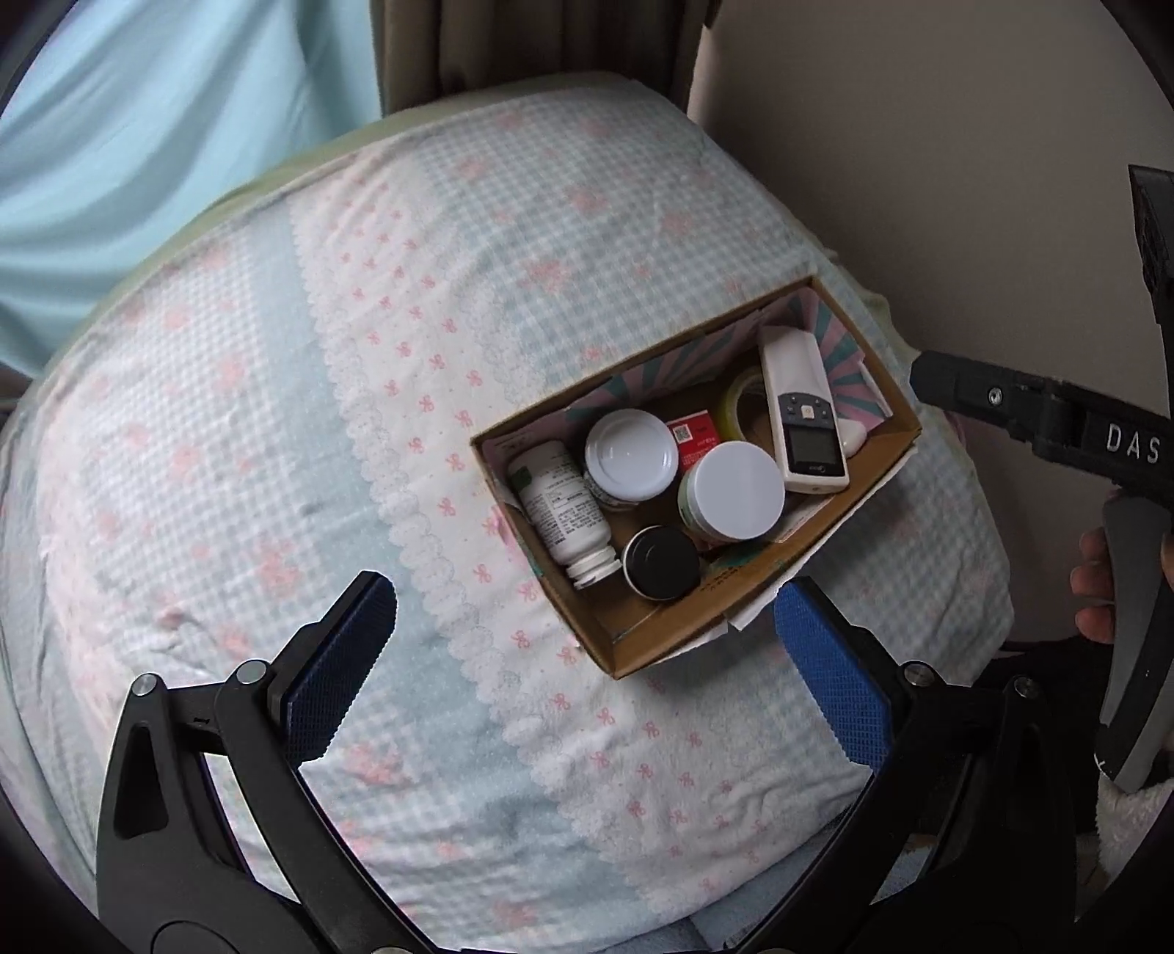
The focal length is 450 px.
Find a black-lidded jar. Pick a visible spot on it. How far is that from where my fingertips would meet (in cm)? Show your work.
Where the fingertips would meet: pixel (586, 567), depth ≈ 13.1 cm
Black-lidded jar: pixel (661, 562), depth ≈ 31.2 cm
Ahead = object depth - fingertip depth = 31.2 - 13.1 = 18.1 cm
Right of the fingertips ≈ 5.3 cm
Down from the fingertips ≈ 4.6 cm
Distance = √(ahead² + right² + down²) = √(18.1² + 5.3² + 4.6²) = 19.4 cm
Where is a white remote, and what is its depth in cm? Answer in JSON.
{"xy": [802, 411], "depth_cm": 32.5}
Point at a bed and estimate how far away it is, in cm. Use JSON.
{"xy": [294, 440], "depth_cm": 35.9}
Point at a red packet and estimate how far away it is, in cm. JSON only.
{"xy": [694, 433], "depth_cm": 35.1}
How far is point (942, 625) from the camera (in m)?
0.343
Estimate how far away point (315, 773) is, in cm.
26.7
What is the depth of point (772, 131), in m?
0.605
